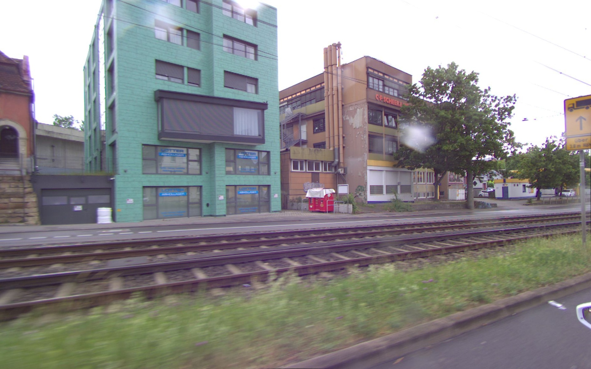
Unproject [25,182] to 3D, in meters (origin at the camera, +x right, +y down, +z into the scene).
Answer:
(-15.84, -0.24, 17.64)

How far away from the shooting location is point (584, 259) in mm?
5860

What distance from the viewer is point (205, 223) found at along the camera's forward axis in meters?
15.5

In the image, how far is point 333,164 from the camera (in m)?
36.7

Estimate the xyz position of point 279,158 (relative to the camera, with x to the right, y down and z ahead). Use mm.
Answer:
(-1953, -2982, 32810)

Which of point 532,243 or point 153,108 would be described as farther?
point 153,108

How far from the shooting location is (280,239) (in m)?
8.95

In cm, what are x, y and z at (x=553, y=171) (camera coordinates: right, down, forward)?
(3479, -201, 4125)

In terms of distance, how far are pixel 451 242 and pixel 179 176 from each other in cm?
2000

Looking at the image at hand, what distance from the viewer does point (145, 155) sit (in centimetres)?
2210

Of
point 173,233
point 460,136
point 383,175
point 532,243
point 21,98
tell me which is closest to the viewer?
point 532,243

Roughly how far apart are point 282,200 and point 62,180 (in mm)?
18729

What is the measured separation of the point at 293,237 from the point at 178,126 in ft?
54.0

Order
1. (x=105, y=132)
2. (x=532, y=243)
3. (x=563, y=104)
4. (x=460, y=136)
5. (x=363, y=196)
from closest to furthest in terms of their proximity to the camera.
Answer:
1. (x=532, y=243)
2. (x=563, y=104)
3. (x=105, y=132)
4. (x=460, y=136)
5. (x=363, y=196)

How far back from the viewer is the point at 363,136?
1319 inches

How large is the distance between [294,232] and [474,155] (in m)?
32.8

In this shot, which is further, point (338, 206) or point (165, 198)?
point (338, 206)

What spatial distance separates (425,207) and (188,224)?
2284 centimetres

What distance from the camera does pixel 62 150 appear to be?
48843 millimetres

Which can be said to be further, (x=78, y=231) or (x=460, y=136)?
(x=460, y=136)

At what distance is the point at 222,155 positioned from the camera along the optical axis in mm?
24514

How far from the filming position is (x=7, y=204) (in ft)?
55.2

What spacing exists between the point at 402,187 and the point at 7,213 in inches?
1444
